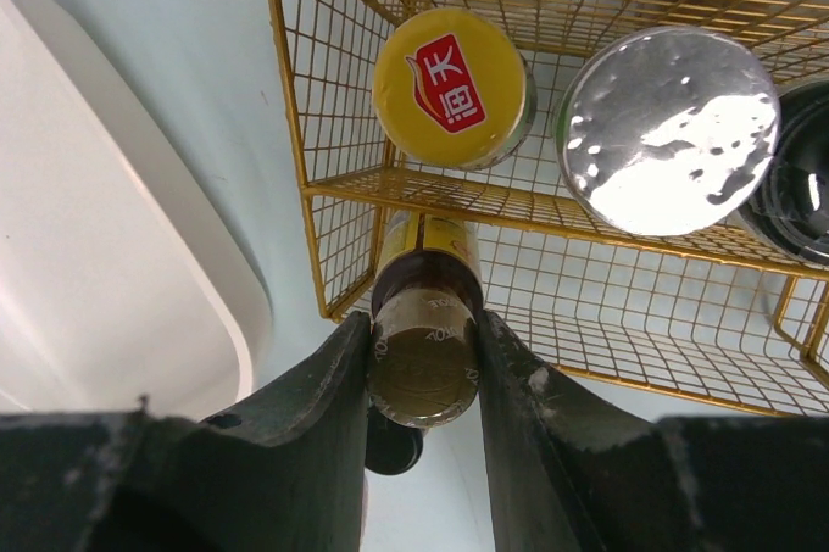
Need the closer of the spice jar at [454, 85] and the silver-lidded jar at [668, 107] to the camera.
The spice jar.
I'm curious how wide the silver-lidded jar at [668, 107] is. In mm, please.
About 57 mm.
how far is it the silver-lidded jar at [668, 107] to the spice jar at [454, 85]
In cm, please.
About 6.5 cm.
